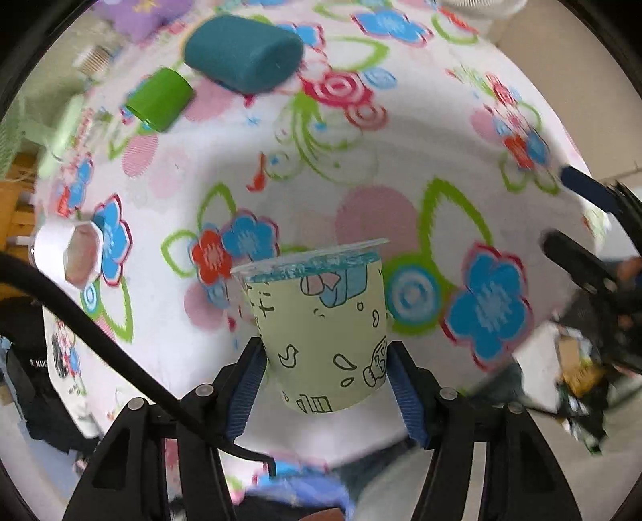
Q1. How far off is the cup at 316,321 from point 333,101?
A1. 164 mm

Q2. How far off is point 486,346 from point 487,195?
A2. 114 mm

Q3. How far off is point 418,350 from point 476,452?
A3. 130 mm

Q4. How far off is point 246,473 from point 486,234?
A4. 291 mm

